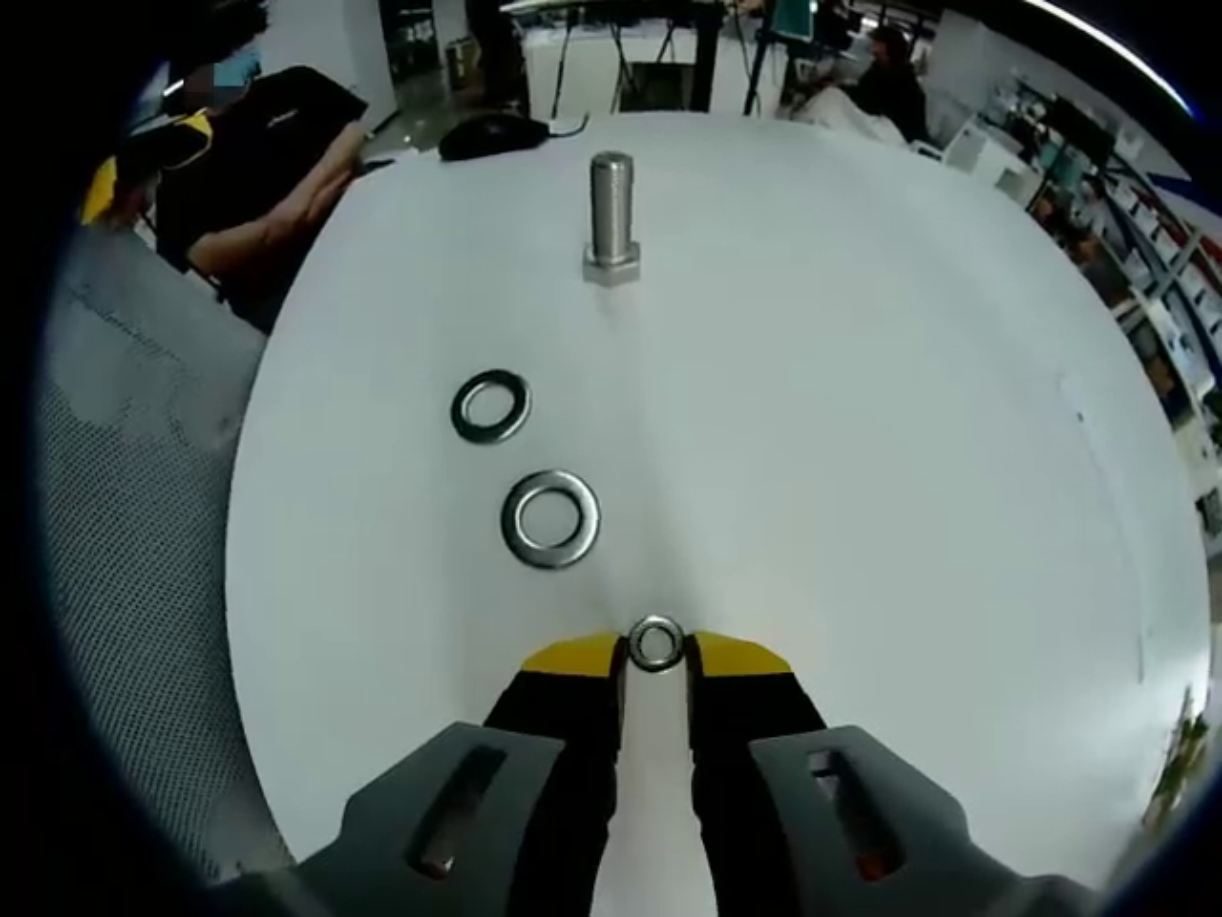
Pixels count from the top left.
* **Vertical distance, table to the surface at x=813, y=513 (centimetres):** 0.0
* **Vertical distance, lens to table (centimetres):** 14.2
